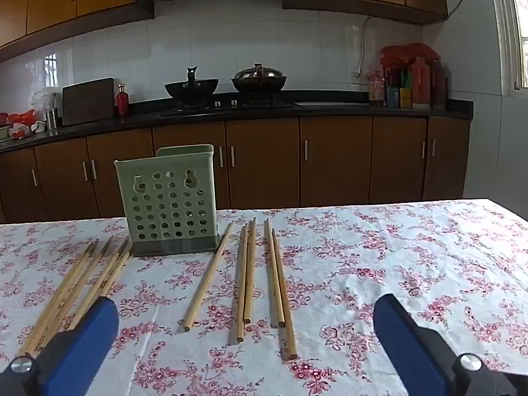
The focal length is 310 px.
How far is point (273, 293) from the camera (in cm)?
33.4
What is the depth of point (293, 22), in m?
1.773
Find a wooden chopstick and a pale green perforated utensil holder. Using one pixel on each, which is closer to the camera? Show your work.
Wooden chopstick: pixel (202, 288), depth ≈ 33.6 cm
Pale green perforated utensil holder: pixel (169, 189), depth ≈ 39.1 cm
Depths: 33.6 < 39.1
Closer: wooden chopstick
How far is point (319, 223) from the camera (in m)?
0.505
